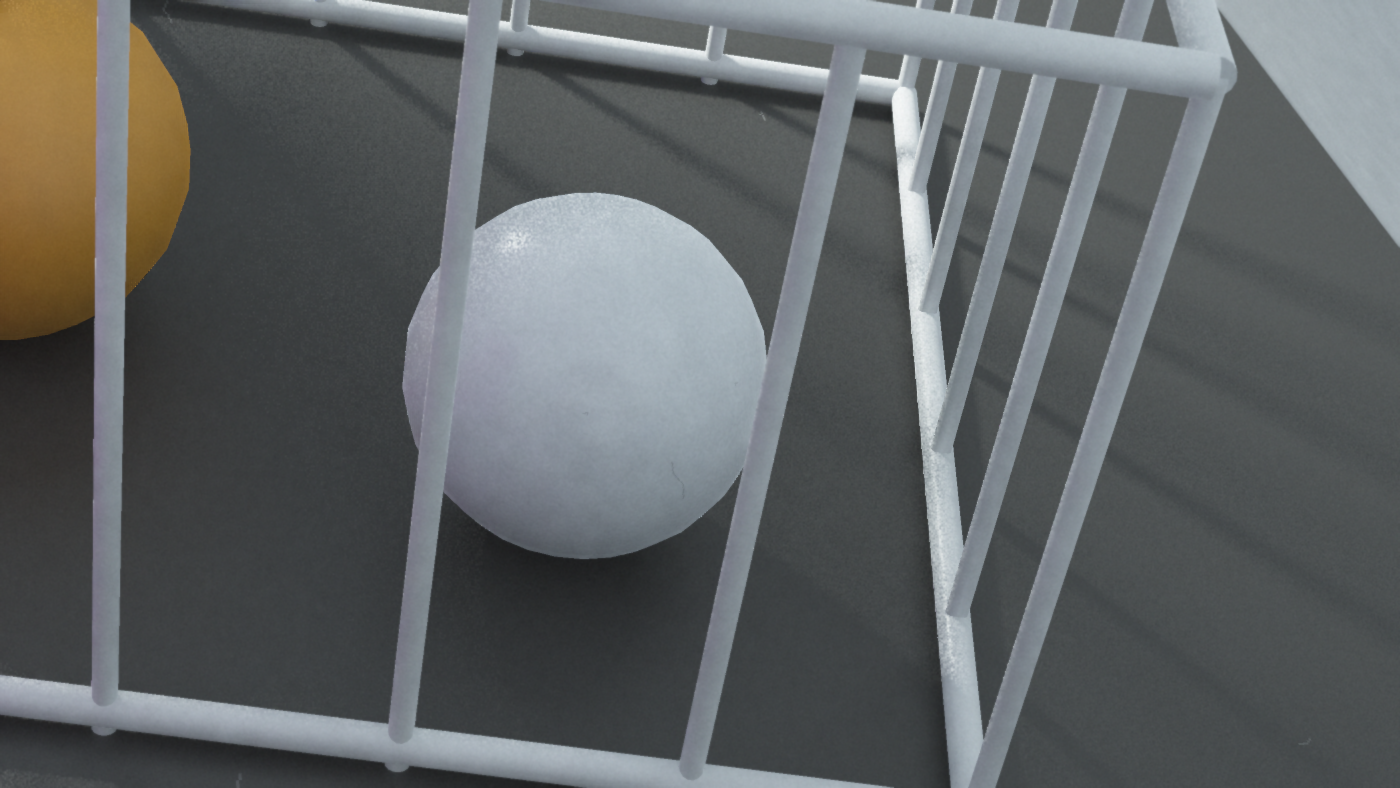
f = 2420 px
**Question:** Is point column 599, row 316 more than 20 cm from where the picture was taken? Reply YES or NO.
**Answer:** YES

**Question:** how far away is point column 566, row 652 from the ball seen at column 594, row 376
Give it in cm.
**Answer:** 5.2 cm

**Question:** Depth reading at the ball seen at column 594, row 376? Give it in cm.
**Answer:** 39.2 cm

